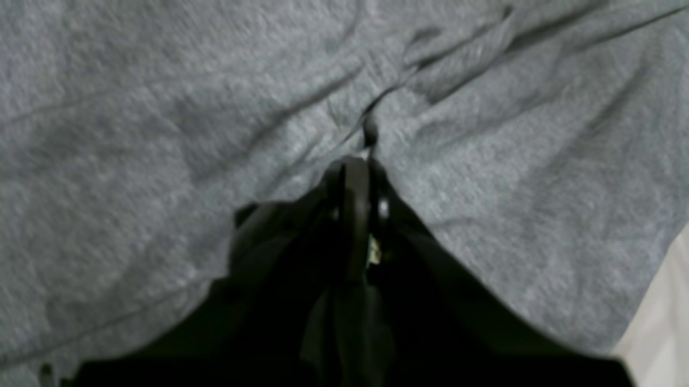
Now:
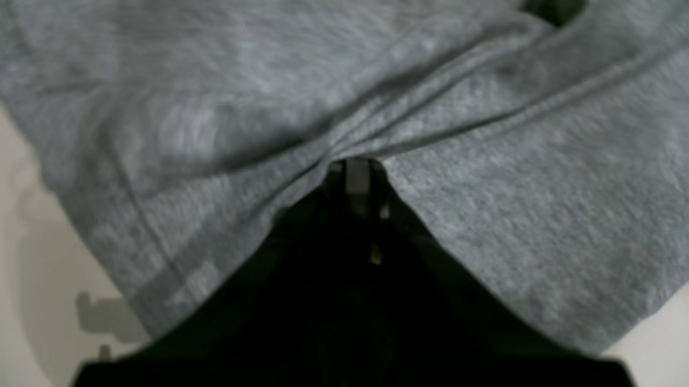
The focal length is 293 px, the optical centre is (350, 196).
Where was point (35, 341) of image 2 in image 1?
out of view
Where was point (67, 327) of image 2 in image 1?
out of view
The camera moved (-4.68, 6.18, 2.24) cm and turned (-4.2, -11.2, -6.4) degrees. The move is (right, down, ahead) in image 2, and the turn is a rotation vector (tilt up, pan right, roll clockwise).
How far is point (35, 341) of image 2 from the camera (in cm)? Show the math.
In image 1: out of view, so can't triangulate
Depth ≈ 11.0 cm
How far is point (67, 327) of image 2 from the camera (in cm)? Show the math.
In image 1: out of view, so can't triangulate
Depth ≈ 11.4 cm
